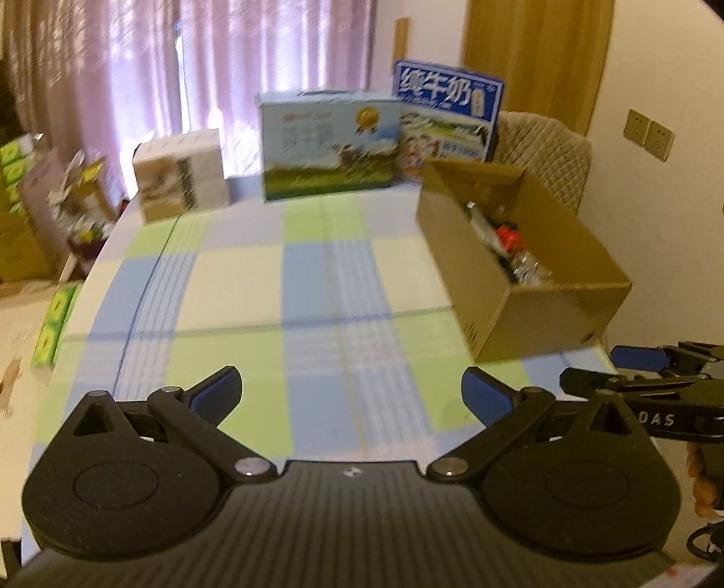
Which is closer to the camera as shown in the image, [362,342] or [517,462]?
[517,462]

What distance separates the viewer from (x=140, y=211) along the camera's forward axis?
1.951 feet

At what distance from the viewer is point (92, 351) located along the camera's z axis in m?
0.353

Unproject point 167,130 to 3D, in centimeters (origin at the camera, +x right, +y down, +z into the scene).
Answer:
(-84.8, -72.8, 125.6)

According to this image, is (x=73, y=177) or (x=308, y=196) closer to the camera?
(x=308, y=196)

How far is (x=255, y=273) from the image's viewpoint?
48.9cm

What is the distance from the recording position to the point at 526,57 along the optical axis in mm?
617

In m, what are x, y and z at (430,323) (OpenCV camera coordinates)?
(0.103, 0.045, 0.441)

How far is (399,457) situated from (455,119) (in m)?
0.621

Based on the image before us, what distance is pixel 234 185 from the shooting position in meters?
0.687

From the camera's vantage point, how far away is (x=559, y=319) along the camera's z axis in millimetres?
349

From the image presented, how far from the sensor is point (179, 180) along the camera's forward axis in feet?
1.772

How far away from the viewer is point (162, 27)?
910 mm

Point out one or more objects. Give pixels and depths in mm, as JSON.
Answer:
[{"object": "open brown cardboard box", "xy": [565, 311], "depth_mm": 340}, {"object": "light blue milk case", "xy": [330, 144], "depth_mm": 599}, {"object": "dark blue milk case", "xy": [447, 113], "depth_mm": 607}, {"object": "white carton", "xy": [180, 174], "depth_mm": 534}, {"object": "checked tablecloth", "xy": [289, 281], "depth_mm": 483}]

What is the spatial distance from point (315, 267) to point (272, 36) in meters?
1.243

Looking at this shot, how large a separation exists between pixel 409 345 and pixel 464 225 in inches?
6.52

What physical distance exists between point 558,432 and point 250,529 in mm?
84

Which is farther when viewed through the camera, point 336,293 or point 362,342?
point 336,293
